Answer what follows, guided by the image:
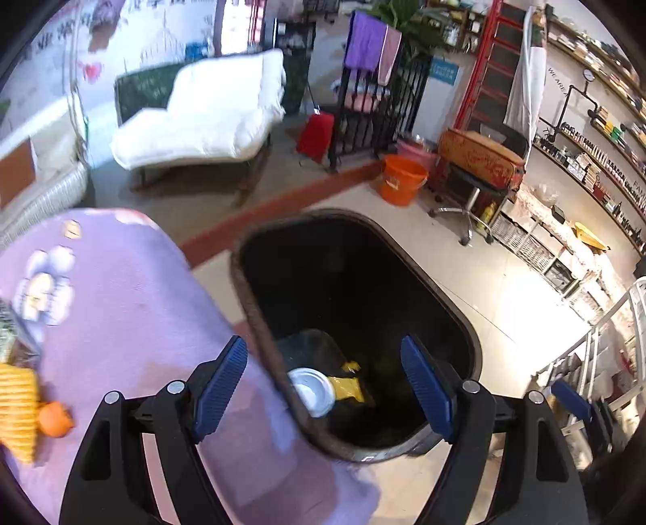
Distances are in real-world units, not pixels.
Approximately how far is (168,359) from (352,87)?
141.5 centimetres

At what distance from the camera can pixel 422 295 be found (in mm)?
289

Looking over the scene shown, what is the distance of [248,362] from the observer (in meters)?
0.166

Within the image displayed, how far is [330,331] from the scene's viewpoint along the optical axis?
52.7 centimetres

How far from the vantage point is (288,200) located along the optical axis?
3.951 ft

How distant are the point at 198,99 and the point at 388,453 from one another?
1.805 metres

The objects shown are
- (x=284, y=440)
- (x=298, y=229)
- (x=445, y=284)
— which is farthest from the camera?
(x=445, y=284)

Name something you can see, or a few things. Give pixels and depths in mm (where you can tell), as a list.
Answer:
- purple-covered table (121,307): 155 mm
- orange ball (55,418)
- office chair (472,178): 1143 mm
- white paper bowl (312,391): 361 mm
- yellow wrapper (347,386): 420 mm
- orange bucket (402,180): 1377 mm

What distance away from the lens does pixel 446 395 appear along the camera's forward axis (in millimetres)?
67

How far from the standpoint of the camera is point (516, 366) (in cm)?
83.8

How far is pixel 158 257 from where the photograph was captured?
20.0cm

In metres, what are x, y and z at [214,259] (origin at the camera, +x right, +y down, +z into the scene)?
(-0.480, -0.055, 1.004)

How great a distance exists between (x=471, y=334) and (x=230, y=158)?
0.991 meters

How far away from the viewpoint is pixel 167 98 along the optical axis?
1264 millimetres

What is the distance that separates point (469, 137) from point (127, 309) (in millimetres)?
1525

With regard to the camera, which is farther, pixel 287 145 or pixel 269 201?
pixel 287 145

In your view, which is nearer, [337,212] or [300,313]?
[337,212]

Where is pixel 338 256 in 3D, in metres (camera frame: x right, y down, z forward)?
(0.022, -0.024, 0.390)
